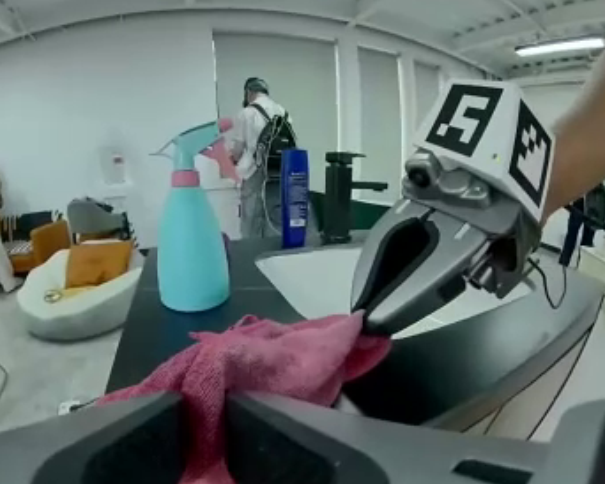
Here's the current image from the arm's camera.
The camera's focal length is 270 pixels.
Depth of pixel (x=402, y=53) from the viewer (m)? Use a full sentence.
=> The camera depth at pixel (x=402, y=53) is 3.67 m.
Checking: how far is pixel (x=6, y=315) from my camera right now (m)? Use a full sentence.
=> The range from the camera to pixel (x=6, y=315) is 1.18 m.
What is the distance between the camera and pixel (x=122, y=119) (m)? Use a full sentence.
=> The camera depth at pixel (x=122, y=119) is 2.33 m.
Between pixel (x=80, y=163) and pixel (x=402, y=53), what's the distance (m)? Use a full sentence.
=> A string stretched from pixel (x=80, y=163) to pixel (x=402, y=53) would measure 4.60 m.
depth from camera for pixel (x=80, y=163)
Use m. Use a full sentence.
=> Looking through the camera, pixel (x=80, y=163) is about 2.20 m away.
